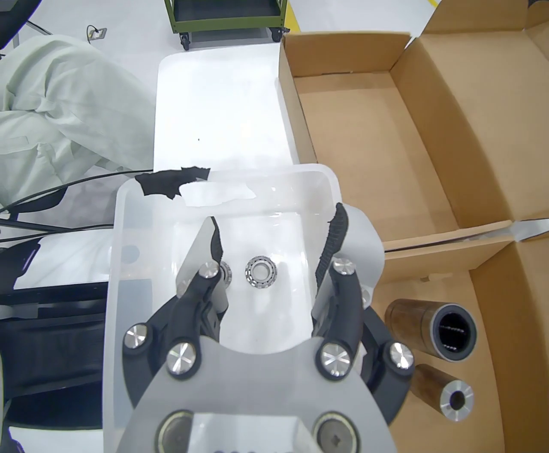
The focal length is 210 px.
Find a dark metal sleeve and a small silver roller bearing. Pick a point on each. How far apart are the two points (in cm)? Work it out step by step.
Dark metal sleeve: at (431, 327), depth ≈ 17.1 cm
Small silver roller bearing: at (260, 270), depth ≈ 24.8 cm
Gap in the image plane ≈ 15.7 cm
Depth gap = 24.8 − 17.1 = 7.7 cm
Straight-line distance = √(gap in the image plane² + depth gap²) = √(15.7² + 7.7²) = 17.5 cm
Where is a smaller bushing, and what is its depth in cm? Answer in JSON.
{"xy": [444, 392], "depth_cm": 17.2}
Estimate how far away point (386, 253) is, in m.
0.192
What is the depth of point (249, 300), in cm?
24.3
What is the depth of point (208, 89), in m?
0.336
